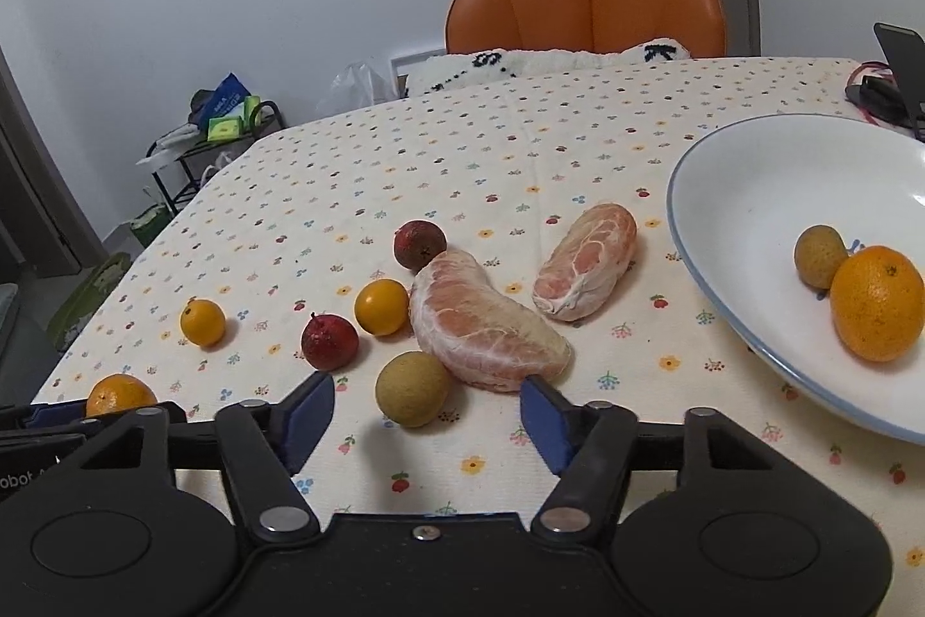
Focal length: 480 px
To reach the peeled pomelo segment, the white bowl seen at [733, 202] would have to move horizontally in the image, toward the left.
The photo shows the round yellow-brown fruit seen at [412, 389], relative to the white bowl seen at [733, 202], on the left.
The side of the image the small yellow-orange fruit seen at [381, 306] must move toward to reach the small brownish fruit seen at [820, 256] is the right.
In image terms, the vertical direction the peeled pomelo segment must move to reach the white bowl seen at [733, 202] is up.
Sliding the white bowl seen at [733, 202] over to the small yellow-orange fruit seen at [381, 306] would move it in the image in this vertical direction: down.
In image terms, the vertical direction the round yellow-brown fruit seen at [412, 389] must move to reach the white bowl seen at [733, 202] is up.
The answer for where the round yellow-brown fruit seen at [412, 389] is vertically in the image relative to the small brownish fruit seen at [820, 256] is down.
